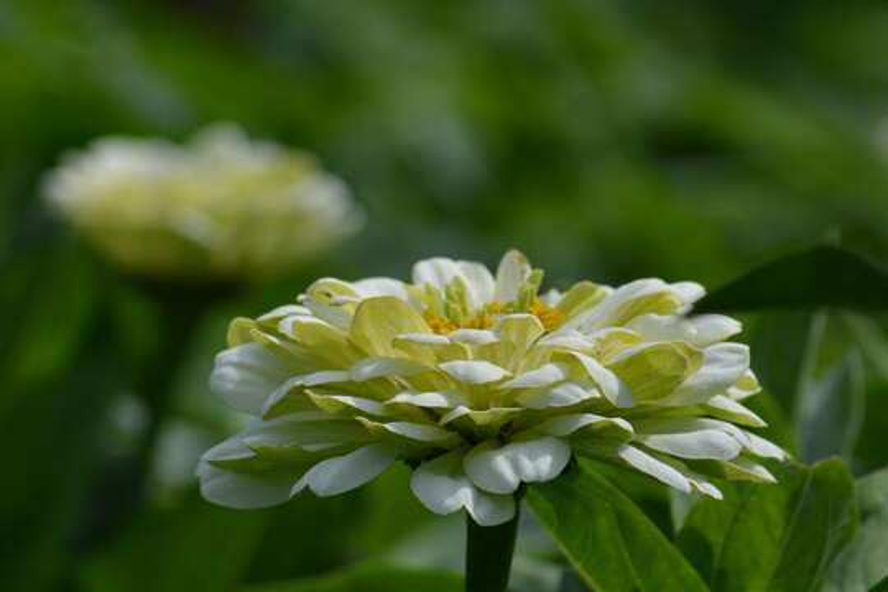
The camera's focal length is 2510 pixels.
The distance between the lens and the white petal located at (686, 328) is 35.2 cm.
